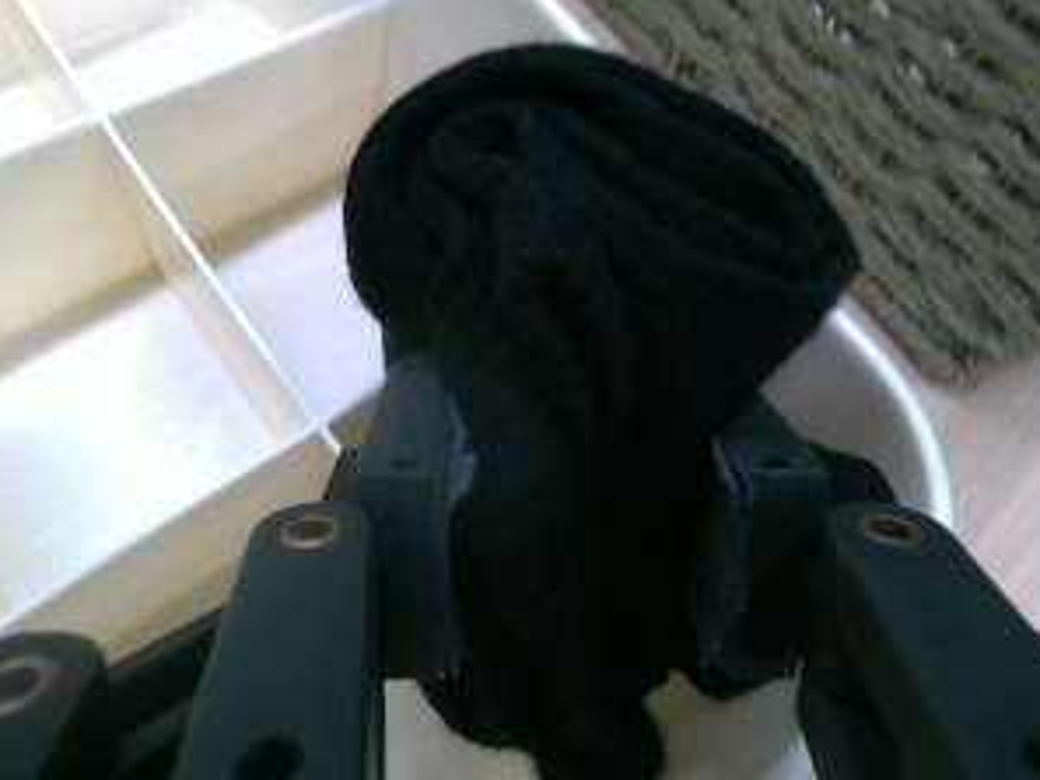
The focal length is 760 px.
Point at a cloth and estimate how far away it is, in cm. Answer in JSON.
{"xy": [604, 246], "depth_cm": 7.9}
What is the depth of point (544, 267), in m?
0.08
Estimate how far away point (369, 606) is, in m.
0.06
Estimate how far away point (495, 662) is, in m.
0.09
